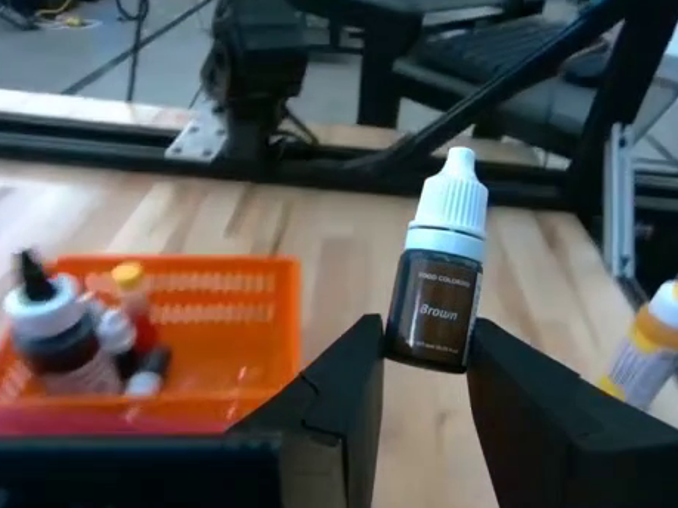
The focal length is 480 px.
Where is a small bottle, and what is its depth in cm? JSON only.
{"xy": [433, 304], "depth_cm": 9.5}
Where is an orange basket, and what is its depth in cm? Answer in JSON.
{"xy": [223, 299], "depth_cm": 32.7}
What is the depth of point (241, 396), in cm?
23.3
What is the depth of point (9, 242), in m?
0.383
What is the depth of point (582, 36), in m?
0.426
